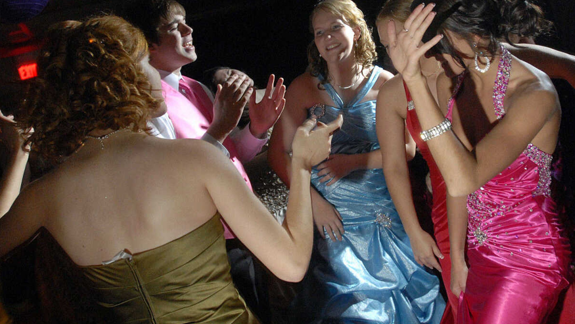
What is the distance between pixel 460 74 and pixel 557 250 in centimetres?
58

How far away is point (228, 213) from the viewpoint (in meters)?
1.23

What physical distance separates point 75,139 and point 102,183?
0.13 m

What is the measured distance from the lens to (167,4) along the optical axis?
2.03 metres

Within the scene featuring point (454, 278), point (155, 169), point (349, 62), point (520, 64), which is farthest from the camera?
point (349, 62)

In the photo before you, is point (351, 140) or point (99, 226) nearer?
point (99, 226)

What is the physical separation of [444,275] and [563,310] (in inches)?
17.6

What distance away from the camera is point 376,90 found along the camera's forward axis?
2.40m

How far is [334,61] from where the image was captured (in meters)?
2.35

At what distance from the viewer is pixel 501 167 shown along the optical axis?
54.2 inches

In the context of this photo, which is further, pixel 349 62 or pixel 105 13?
pixel 349 62

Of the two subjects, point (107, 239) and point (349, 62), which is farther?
point (349, 62)

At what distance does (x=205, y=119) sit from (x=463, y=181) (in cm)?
113

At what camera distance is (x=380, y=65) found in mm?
4195

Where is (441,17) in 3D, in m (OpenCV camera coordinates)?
(0.40, -0.37, 1.40)

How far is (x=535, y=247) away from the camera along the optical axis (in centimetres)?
152

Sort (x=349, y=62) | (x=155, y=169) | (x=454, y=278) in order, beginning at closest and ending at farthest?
1. (x=155, y=169)
2. (x=454, y=278)
3. (x=349, y=62)

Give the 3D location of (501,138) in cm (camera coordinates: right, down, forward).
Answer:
(53, -6, 135)

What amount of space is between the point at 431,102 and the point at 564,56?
0.77m

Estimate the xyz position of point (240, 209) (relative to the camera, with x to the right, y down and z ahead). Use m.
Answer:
(-0.10, 0.10, 1.22)

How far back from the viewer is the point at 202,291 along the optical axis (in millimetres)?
1281

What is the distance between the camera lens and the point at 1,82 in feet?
26.5

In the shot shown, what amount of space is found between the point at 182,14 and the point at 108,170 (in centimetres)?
104
